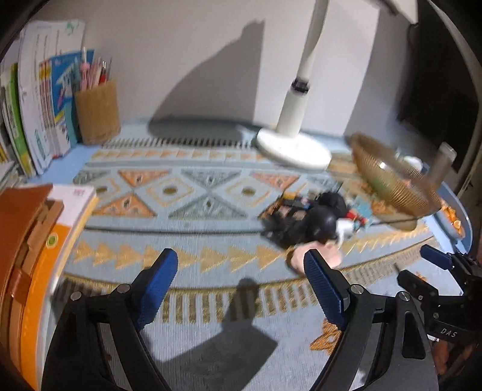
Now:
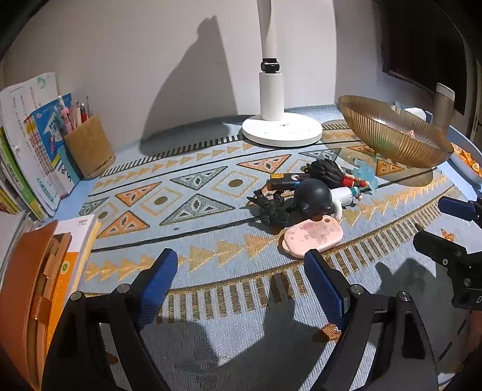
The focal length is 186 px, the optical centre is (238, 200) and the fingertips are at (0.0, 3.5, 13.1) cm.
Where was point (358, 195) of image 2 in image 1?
[357, 229]
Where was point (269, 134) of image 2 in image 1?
[283, 150]
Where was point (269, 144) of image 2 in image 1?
[281, 160]
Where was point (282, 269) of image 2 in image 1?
[288, 283]
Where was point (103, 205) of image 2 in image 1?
[102, 179]
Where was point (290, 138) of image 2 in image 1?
[301, 159]
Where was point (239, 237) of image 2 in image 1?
[251, 246]
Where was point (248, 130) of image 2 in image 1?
[264, 140]
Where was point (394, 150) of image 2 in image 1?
[389, 193]
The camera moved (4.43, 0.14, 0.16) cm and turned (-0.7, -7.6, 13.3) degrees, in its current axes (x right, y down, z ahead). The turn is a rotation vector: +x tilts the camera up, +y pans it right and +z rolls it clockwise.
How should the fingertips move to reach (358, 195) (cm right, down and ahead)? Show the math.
Same point in image 1: (357, 229)
Lens distortion: too large to triangulate
Depth ≈ 16.9 cm
Right of the camera ≈ 12.8 cm
Down from the camera ≈ -0.5 cm
From the fingertips = (right, down, depth) - fingertips = (12.8, -0.5, 16.9) - (0.0, 3.5, 13.1) = (12.8, -4.0, 3.8) cm
If I closed now, would that point be between the fingertips? no
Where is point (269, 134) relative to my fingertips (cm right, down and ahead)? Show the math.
Same point in image 1: (283, 150)
Lens distortion: small
Corrected for the turn = (283, 150) rotated by (0.7, 7.6, -13.3) degrees = (296, 133)
Parallax in x = 296 - 269 = 27 px
Pixels from centre = 296 - 238 = 58 px
Depth = (focal length · move right - pixels from centre · move ahead) / parallax = (186 · 4.43 - 58 · 0.16) / 27 = (823.98 - 9.28) / 27 = 814.7 / 27 = 30.2 cm
Right of the camera ≈ 5.3 cm
Down from the camera ≈ -11.5 cm
From the fingertips = (right, down, depth) - fingertips = (5.3, -11.5, 30.2) - (0.0, 3.5, 13.1) = (5.3, -15.0, 17.1) cm
If I closed now, would that point be between the fingertips? no
